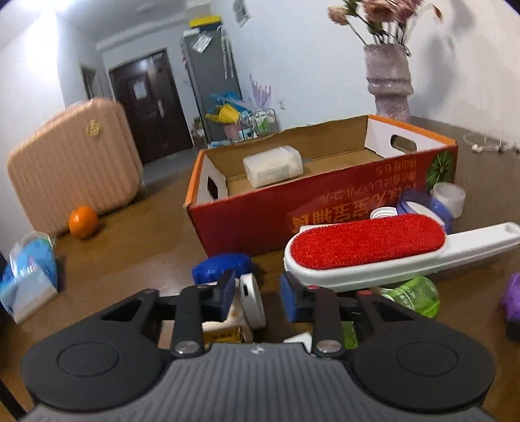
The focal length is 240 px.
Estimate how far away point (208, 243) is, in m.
0.225
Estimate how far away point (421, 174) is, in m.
0.229
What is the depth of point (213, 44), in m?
2.349
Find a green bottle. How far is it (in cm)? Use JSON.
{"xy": [413, 295], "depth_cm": 12.6}
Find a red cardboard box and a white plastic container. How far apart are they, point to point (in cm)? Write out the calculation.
Red cardboard box: pixel (260, 221), depth ≈ 22.3 cm
White plastic container: pixel (273, 166), depth ≈ 36.7 cm
Offset across the image ≈ 8.5 cm
Depth offset = 36.7 − 22.3 = 14.4 cm
Total distance = √(offset across the image² + depth offset²) = √(8.5² + 14.4²) = 16.7 cm
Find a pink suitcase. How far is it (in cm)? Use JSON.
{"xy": [75, 166], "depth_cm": 37.0}
